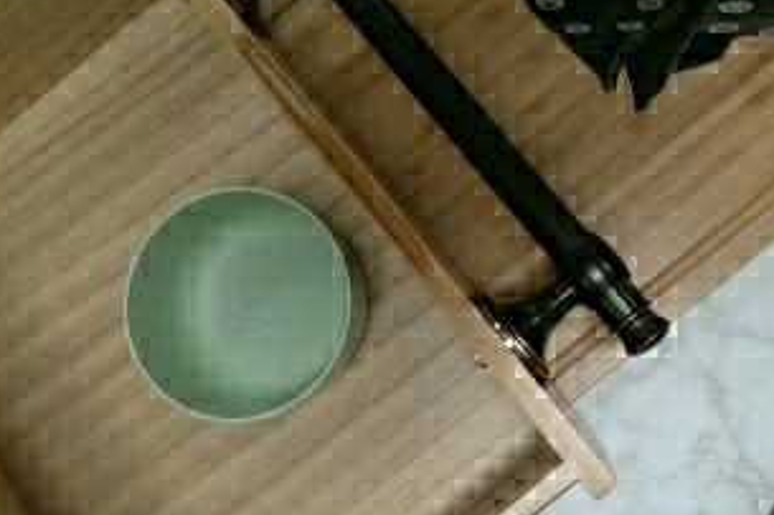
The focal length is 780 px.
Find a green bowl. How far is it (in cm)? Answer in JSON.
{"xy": [242, 303], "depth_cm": 42.2}
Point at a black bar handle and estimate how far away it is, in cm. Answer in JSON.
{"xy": [460, 133], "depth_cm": 36.9}
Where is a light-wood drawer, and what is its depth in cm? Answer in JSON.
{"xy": [79, 123], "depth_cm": 44.9}
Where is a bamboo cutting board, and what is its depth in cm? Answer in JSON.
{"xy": [739, 161], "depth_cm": 42.7}
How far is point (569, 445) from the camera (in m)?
0.319
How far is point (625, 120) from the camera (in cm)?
43.4
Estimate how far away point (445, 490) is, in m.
0.410
